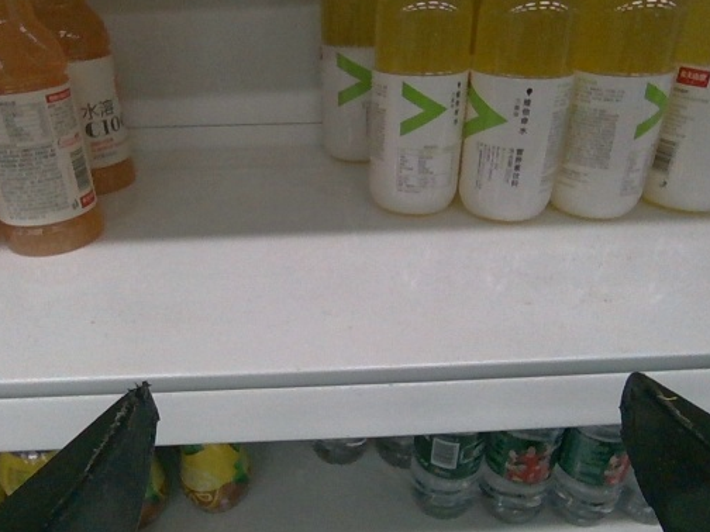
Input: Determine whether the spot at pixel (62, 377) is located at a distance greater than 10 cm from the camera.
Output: Yes.
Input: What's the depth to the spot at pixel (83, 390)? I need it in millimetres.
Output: About 258 mm.
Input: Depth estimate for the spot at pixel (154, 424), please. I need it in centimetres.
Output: About 10.0 cm.
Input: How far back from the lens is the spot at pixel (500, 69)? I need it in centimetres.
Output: About 36.0 cm.
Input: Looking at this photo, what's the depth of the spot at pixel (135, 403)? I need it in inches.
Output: About 3.5 in.
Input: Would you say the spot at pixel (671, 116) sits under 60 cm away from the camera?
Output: Yes.
